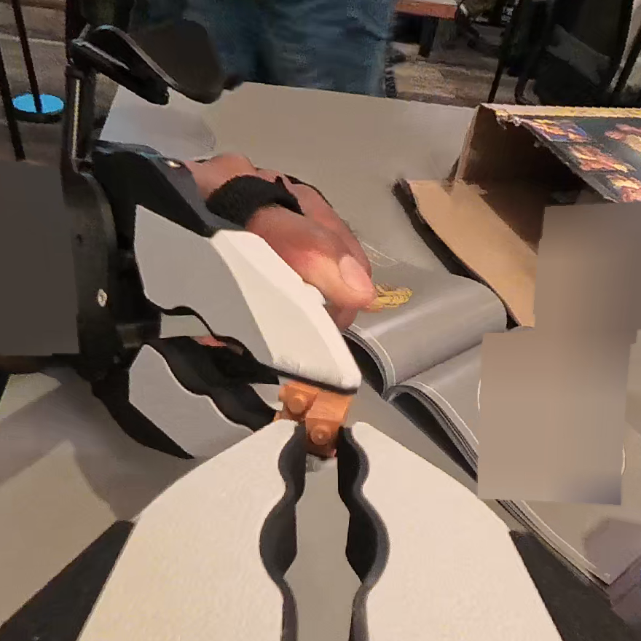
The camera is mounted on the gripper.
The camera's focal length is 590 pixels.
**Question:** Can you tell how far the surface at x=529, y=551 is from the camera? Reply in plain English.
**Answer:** It's about 3.3 inches away.

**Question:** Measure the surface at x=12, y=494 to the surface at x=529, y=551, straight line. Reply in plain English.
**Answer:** Roughly 11.5 inches in a straight line.

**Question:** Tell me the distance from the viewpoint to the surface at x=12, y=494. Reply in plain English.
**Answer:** Approximately 11.6 inches.

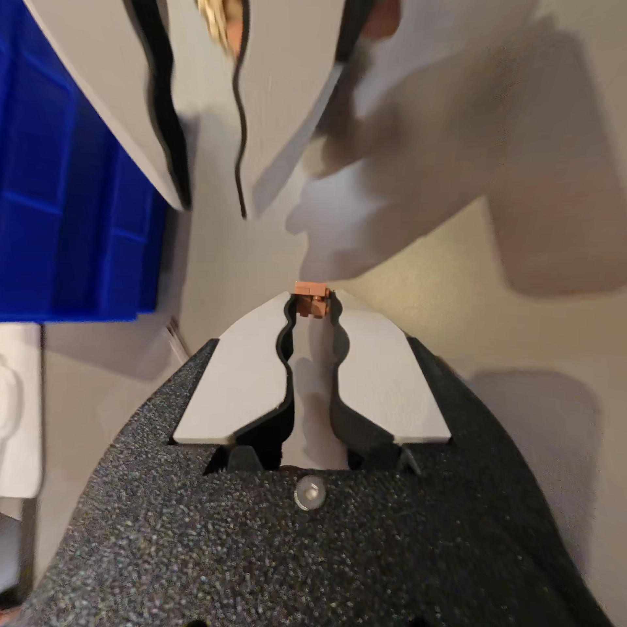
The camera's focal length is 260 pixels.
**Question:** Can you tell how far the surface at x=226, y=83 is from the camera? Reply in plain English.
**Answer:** It's about 8.6 inches away.

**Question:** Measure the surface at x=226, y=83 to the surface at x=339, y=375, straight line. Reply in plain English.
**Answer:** Roughly 10.4 inches in a straight line.

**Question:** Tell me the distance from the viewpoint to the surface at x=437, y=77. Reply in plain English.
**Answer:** Approximately 5.7 inches.

